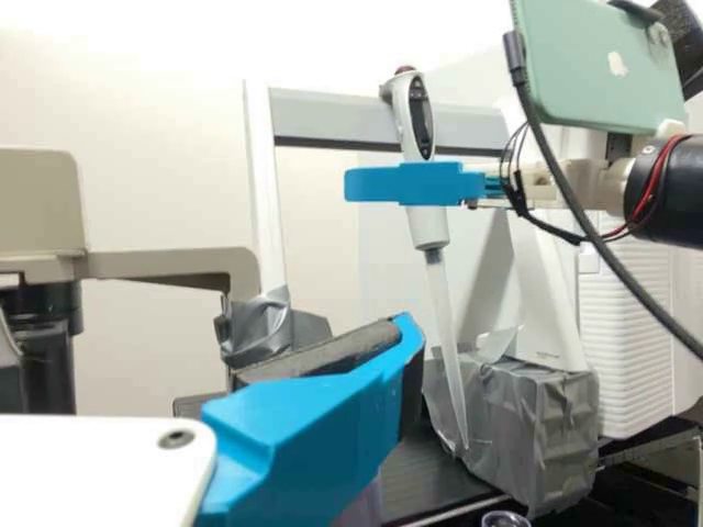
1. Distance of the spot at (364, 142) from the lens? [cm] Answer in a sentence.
The spot at (364, 142) appears at a camera distance of 46.5 centimeters.
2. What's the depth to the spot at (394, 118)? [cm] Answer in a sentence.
The spot at (394, 118) appears at a camera distance of 47.4 centimeters.
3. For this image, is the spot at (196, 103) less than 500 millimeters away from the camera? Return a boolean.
false
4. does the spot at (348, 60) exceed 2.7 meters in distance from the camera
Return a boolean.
false
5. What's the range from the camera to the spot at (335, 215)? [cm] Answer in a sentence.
Measured from the camera, the spot at (335, 215) is 114.2 centimeters away.
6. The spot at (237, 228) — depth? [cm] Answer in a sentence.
The distance from the camera to the spot at (237, 228) is 105.7 centimeters.
